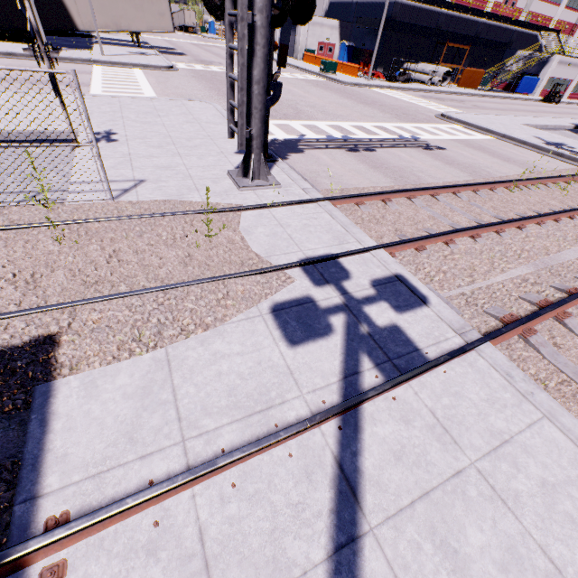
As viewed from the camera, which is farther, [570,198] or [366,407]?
[570,198]

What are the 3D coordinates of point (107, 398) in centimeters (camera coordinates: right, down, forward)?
(-182, 110, 289)

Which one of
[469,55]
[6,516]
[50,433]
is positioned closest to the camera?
[6,516]

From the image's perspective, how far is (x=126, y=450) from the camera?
257 centimetres

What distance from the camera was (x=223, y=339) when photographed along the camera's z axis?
11.8ft

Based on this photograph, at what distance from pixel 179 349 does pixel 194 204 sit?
12.0 feet

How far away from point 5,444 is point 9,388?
0.52 m

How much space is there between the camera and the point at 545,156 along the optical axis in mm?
14648

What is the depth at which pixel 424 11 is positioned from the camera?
37000mm

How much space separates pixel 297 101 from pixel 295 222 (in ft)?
52.3

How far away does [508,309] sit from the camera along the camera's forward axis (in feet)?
16.2

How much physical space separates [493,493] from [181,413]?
302 cm

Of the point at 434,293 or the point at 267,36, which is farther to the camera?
the point at 267,36

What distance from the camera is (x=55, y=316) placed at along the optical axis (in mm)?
3432

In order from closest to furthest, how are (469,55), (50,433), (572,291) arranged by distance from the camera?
(50,433) < (572,291) < (469,55)

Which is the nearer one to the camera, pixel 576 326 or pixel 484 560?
pixel 484 560

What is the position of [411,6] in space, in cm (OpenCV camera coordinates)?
(1524, -3516, 3600)

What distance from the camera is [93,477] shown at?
2396 mm

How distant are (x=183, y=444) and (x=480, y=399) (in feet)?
10.8

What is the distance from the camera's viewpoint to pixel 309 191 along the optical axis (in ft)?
23.8

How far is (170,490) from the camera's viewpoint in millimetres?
2287

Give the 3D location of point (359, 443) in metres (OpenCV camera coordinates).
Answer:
(0.70, 1.53, 2.85)

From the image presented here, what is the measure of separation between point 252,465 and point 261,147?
21.0 feet
